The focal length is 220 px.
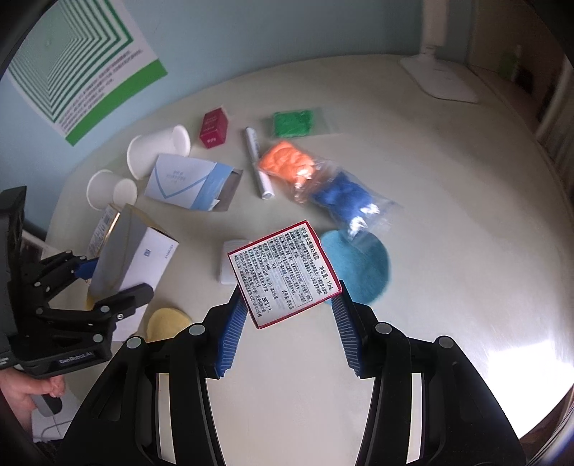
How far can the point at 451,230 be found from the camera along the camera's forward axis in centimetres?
16.7

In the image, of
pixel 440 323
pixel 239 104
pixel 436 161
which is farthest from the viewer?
pixel 239 104

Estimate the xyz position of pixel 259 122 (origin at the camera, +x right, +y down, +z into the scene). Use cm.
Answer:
(-4.3, -15.5, 27.7)

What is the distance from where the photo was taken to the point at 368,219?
183 millimetres

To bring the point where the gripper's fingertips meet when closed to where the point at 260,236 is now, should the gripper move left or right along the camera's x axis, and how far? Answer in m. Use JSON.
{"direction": "left", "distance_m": 0.028}

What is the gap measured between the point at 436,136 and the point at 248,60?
0.37 m

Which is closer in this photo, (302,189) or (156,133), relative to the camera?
(302,189)

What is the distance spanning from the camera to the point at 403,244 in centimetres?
17.5

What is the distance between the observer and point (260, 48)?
0.32m

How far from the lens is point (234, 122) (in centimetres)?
29.2

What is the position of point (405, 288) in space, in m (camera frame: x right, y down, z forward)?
(0.096, 0.046, 0.161)

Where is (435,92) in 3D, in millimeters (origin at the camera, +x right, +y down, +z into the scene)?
(228, -221, 234)

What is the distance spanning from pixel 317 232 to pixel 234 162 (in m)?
0.14

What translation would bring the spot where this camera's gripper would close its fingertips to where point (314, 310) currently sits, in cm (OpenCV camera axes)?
(2.0, 2.7, 4.3)

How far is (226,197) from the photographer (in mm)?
236

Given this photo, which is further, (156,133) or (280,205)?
(156,133)

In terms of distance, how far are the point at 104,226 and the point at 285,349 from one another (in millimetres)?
266

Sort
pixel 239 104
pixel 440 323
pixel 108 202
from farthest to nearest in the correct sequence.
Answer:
1. pixel 239 104
2. pixel 108 202
3. pixel 440 323

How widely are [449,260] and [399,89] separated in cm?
26.4

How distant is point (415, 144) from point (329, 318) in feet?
0.69

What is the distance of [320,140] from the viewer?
9.42 inches

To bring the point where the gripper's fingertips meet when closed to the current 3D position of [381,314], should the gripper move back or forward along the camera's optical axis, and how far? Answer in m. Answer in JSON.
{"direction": "forward", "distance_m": 0.029}

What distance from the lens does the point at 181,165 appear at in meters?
0.23

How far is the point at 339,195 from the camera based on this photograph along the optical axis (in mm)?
184

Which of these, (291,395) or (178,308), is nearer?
(291,395)

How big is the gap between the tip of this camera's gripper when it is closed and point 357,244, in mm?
74

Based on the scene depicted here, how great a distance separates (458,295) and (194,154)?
36.1 centimetres
